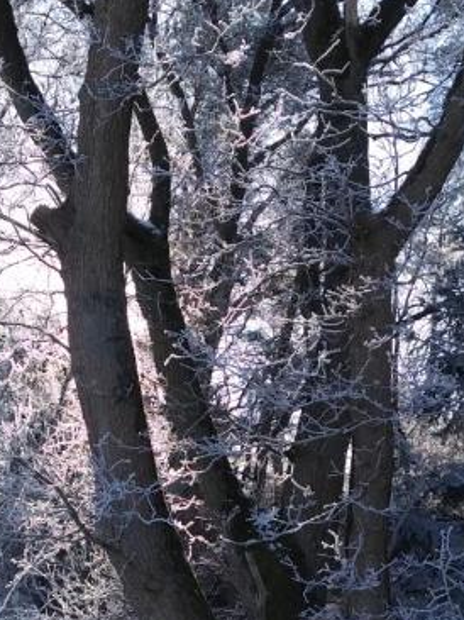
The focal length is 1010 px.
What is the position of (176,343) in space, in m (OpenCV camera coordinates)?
(-0.35, 0.21, 6.48)

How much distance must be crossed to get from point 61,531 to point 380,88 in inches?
145

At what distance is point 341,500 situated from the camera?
20.5 ft

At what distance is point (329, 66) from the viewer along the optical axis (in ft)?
24.6

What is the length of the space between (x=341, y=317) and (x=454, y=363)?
8.13ft

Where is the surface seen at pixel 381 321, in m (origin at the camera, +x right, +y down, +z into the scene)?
(0.89, 0.08, 6.31)

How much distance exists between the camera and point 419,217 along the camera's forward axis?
625 cm

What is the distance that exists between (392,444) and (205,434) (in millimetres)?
1209

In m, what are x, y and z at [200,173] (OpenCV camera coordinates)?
(-0.24, -0.98, 7.55)

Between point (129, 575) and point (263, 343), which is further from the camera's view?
point (263, 343)

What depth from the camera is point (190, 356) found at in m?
6.27

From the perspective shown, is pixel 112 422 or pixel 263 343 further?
pixel 263 343

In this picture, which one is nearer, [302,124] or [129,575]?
[129,575]

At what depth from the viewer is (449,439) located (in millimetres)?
9962

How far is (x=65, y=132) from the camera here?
22.0 ft

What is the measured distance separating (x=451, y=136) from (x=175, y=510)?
110 inches

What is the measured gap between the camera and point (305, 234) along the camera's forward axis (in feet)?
22.1

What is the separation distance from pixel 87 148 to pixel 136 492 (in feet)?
6.84

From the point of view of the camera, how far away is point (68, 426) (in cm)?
760

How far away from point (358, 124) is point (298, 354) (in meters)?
1.56

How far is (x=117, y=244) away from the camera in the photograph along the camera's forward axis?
242 inches
